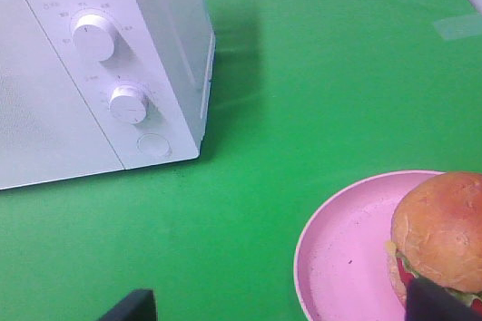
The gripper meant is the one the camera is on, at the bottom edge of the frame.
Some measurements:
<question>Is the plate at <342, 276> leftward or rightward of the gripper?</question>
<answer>right</answer>
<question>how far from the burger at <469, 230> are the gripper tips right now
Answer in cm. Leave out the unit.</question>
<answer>21</answer>
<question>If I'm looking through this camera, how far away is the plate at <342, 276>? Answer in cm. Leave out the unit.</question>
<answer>39</answer>
